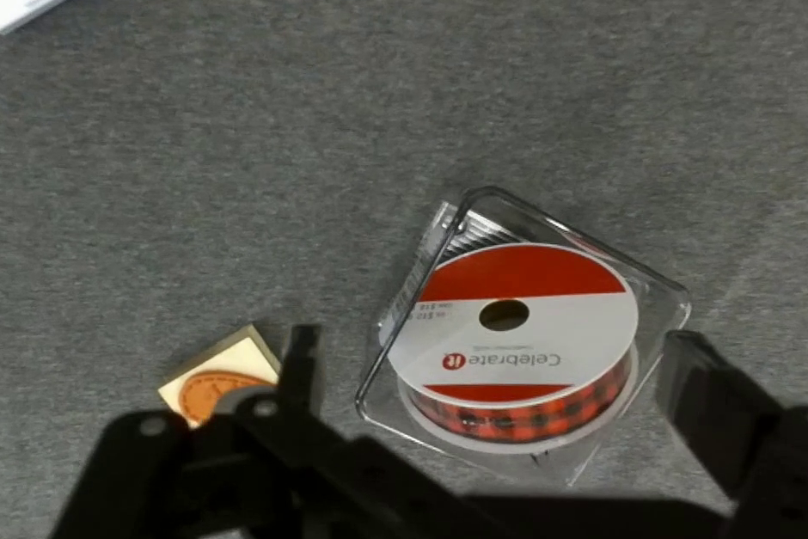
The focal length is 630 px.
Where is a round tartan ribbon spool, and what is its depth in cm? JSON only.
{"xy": [513, 359], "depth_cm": 22.6}
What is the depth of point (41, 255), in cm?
28.6
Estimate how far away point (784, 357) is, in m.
0.343
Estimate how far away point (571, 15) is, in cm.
27.6
